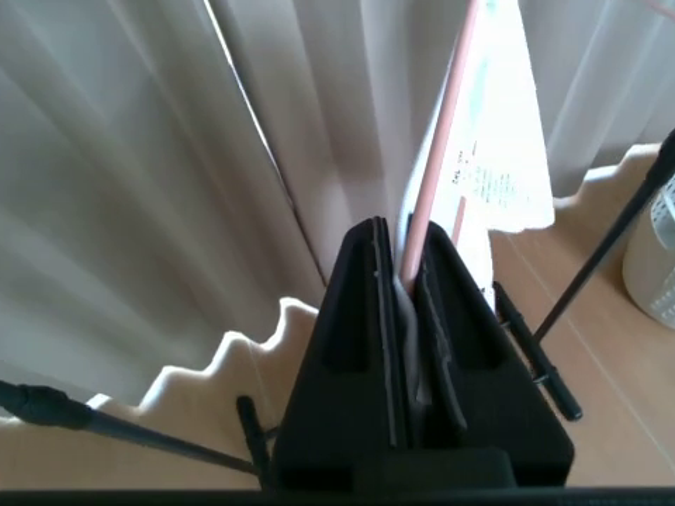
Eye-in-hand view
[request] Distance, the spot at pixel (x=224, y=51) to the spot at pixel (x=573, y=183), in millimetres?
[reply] ~1065 millimetres
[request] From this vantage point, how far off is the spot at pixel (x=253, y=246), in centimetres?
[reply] Maybe 94.3 centimetres.
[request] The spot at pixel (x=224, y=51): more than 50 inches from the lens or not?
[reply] Nope
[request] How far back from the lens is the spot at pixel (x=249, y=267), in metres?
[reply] 0.997 metres, roughly.
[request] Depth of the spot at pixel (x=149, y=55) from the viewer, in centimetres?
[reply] The spot at pixel (x=149, y=55) sits about 53.7 centimetres away.
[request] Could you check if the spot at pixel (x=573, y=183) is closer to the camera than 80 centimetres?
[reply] Nope
